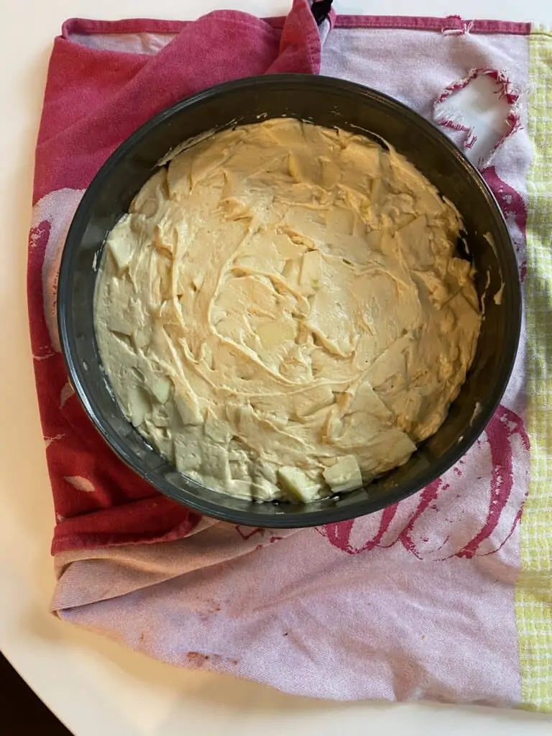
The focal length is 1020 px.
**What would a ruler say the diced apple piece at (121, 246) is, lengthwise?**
It's about 3 centimetres long.

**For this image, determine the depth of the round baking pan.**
It's about 61 centimetres away.

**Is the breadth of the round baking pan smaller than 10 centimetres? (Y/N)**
N.

